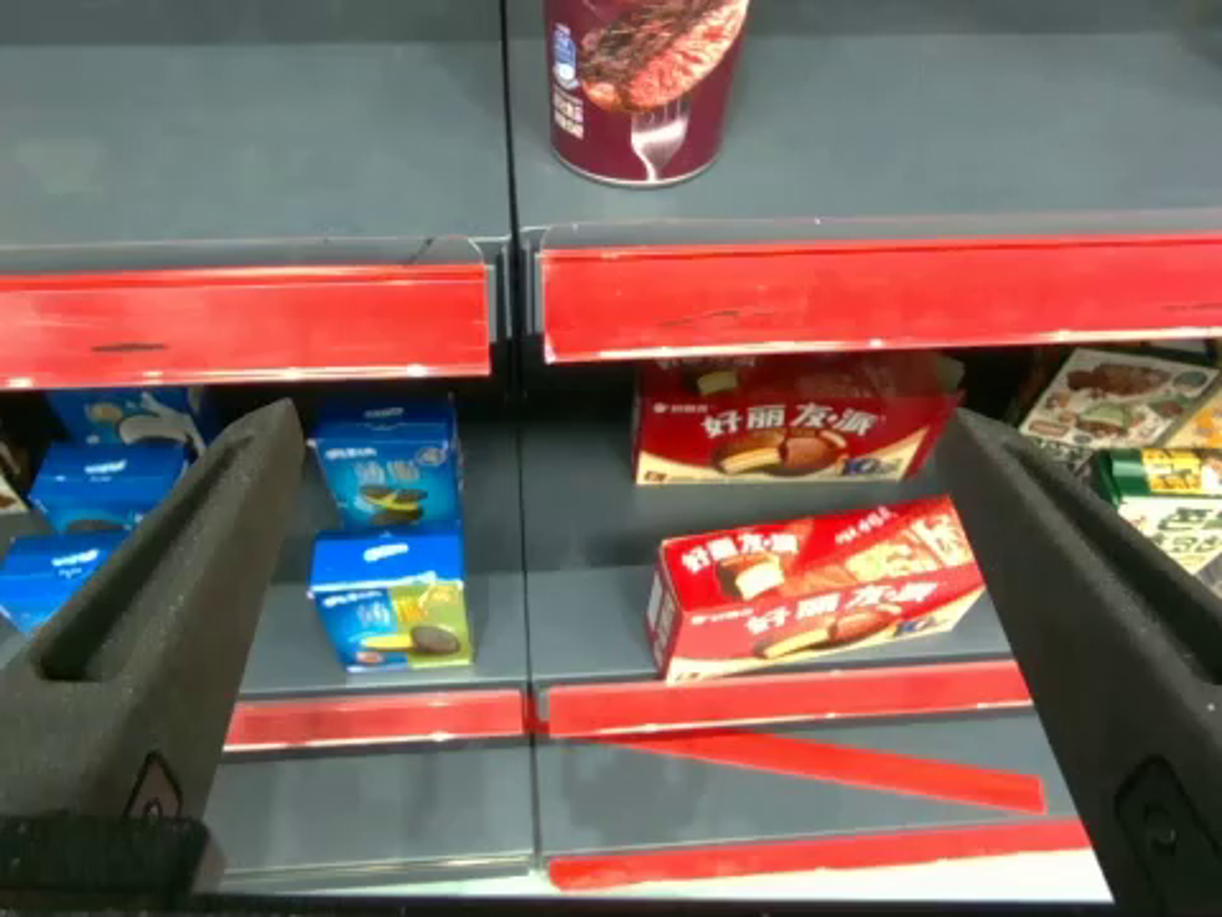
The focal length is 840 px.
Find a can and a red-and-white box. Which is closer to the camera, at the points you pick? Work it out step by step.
Can: at (640, 52), depth: about 25.1 cm
Red-and-white box: at (777, 594), depth: about 48.7 cm
Compare the depths: 25.1 < 48.7
Closer to the camera: can
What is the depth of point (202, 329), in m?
0.273
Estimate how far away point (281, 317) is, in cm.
27.5
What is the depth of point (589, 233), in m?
0.279
